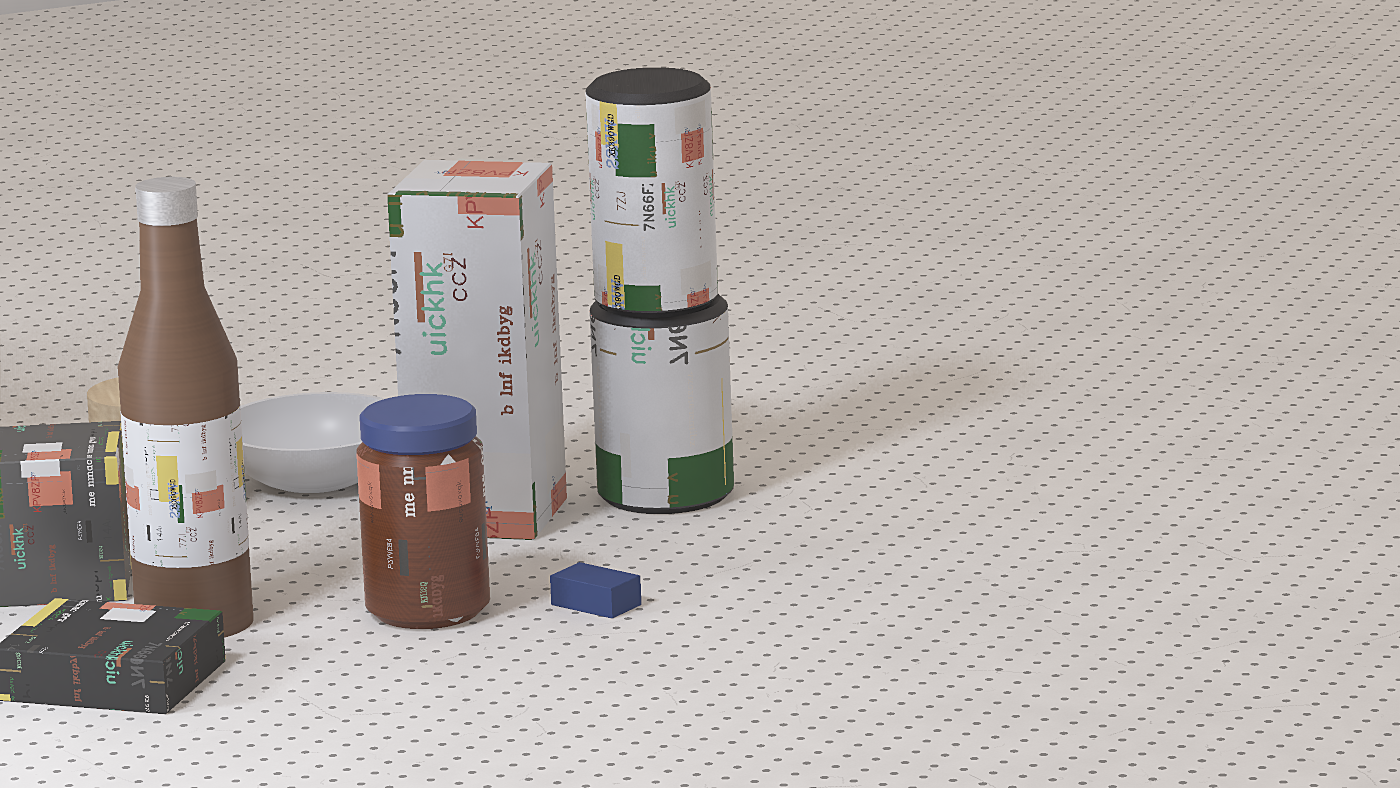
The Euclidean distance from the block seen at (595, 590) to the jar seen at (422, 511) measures 0.10 m.
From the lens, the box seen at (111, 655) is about 2.63 m away.
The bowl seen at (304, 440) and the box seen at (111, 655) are 0.39 m apart.
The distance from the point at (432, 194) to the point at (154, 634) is 0.30 m.
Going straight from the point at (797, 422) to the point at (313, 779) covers 0.58 m.
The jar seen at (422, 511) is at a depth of 2.70 m.
